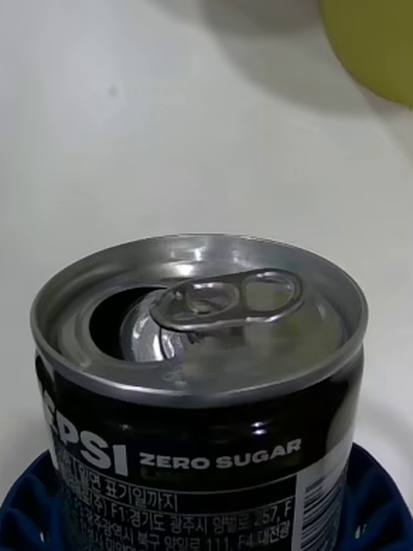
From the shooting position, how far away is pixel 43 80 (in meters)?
0.389

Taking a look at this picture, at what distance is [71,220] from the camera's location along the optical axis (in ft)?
1.209

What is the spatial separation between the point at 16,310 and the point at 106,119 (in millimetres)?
142

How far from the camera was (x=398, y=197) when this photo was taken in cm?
34.7

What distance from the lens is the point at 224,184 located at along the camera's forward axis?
361 mm

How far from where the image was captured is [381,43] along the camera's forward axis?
12.27 inches

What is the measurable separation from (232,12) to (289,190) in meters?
0.136

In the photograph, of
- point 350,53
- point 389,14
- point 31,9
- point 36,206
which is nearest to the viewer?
point 389,14

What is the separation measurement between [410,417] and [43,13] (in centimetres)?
37.0

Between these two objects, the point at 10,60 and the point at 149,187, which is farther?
the point at 10,60

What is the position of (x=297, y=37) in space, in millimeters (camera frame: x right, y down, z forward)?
(62, -161, 373)

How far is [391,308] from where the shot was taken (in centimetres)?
33.7

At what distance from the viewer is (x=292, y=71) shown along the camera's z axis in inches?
14.52

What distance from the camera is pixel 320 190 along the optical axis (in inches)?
13.91

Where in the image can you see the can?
[198,428]

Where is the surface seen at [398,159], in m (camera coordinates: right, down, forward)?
(0.121, -0.073, 0.351)

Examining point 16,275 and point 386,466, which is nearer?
point 386,466

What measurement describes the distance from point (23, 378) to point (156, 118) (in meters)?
0.192
